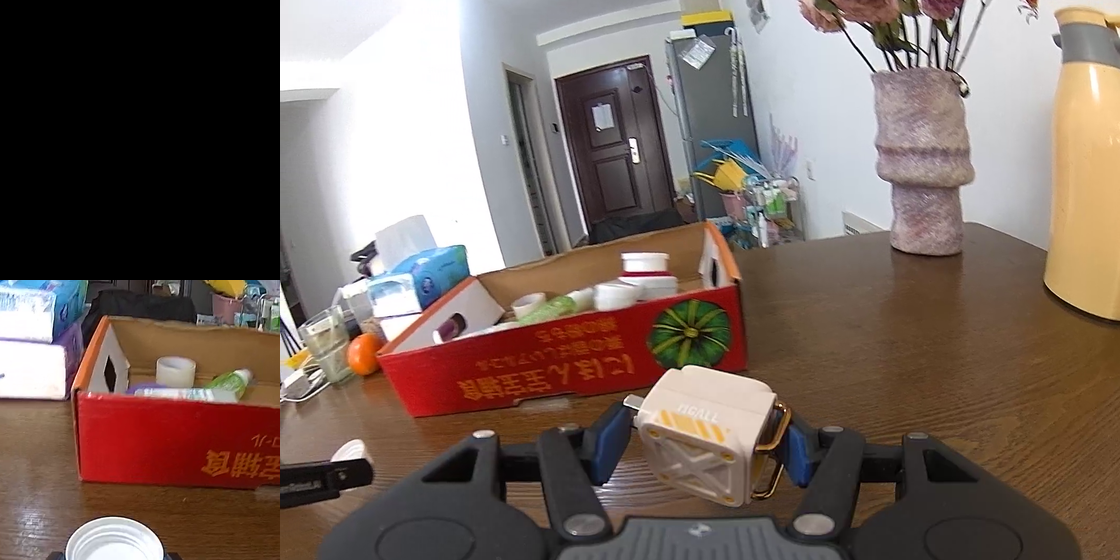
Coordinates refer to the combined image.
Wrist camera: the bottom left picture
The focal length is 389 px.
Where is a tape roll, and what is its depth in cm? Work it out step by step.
Position in the image: (175, 371)
Edge pixels: (155, 371), (196, 372)
Span in the image = sqrt((196 - 155)^2 + (372 - 371)^2) = 41 px
Physical span ≈ 4.5 cm
Distance from the camera = focal length * physical span / span in the image = 389 * 4.5 / 41 = 42.7 cm
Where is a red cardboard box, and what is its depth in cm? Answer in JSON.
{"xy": [263, 445], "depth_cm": 25.0}
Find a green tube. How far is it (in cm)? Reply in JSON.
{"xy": [226, 378], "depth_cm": 37.8}
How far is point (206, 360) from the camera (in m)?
0.443
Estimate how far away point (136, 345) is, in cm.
44.0
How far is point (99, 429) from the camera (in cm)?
25.1
